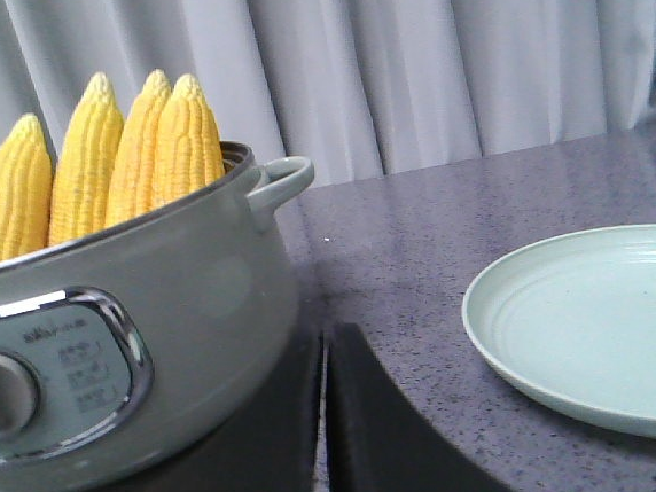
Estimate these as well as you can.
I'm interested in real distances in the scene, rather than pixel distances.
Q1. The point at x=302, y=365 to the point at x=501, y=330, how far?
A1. About 26.6 centimeters, straight-line.

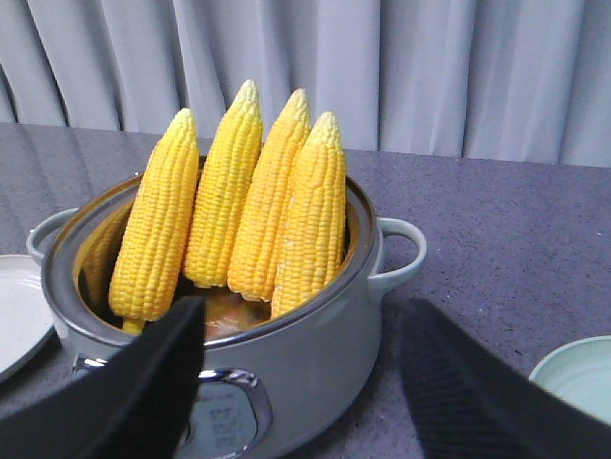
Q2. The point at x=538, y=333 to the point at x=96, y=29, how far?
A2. About 77.6 centimeters, straight-line.

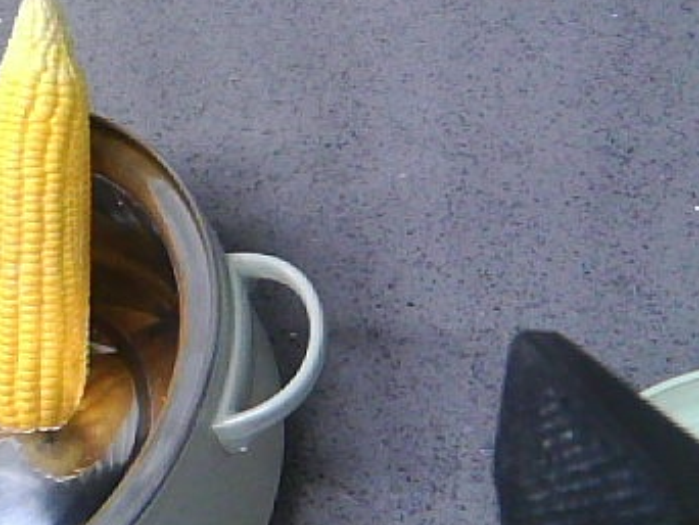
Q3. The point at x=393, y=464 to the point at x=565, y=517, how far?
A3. About 37.0 centimeters, straight-line.

